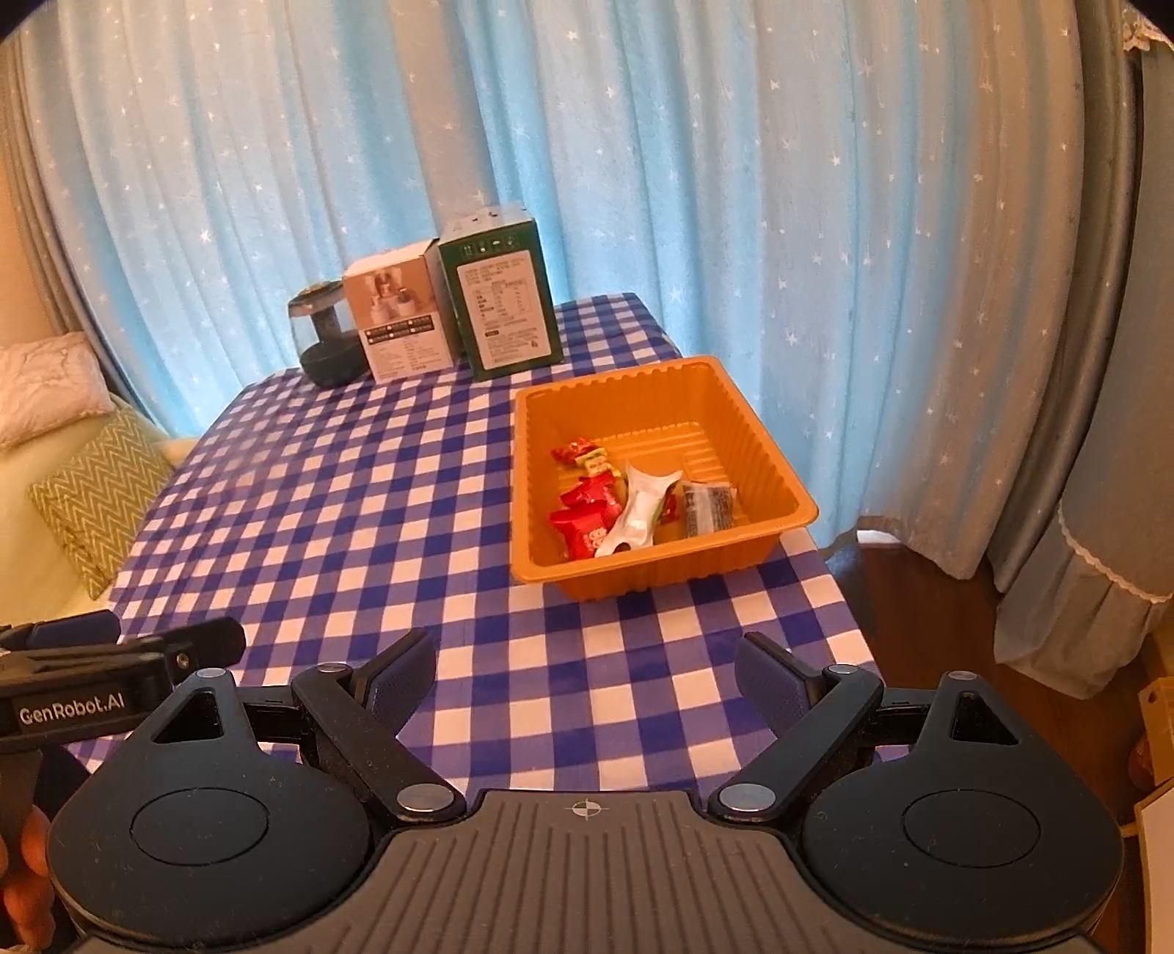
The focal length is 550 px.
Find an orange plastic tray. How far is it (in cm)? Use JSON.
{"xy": [674, 415], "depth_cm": 57.9}
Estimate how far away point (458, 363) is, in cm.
80.5
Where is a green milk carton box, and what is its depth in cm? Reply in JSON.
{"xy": [491, 253], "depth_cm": 63.2}
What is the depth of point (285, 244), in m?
0.972
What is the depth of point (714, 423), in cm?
53.8
